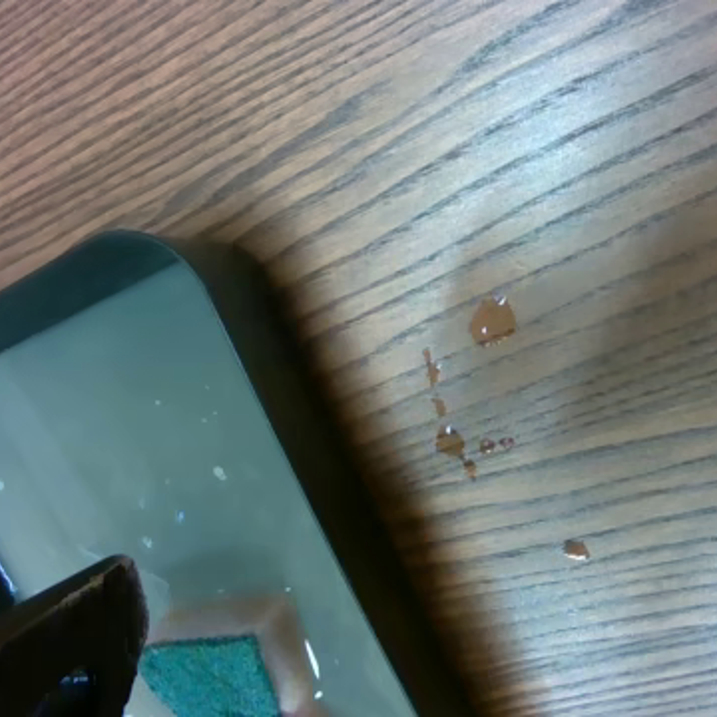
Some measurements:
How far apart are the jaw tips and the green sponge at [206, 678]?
16.8 cm
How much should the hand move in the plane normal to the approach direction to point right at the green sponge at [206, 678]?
8.4 cm left / 12.0 cm down
